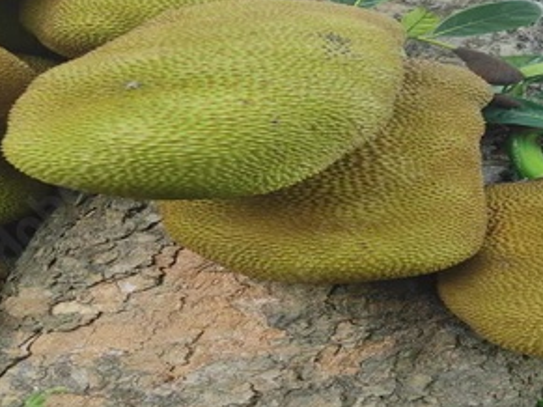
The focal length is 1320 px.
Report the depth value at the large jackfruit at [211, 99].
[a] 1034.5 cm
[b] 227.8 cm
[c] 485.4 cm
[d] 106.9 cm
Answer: [d] 106.9 cm
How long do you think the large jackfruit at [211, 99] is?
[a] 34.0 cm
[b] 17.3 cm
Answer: [a] 34.0 cm
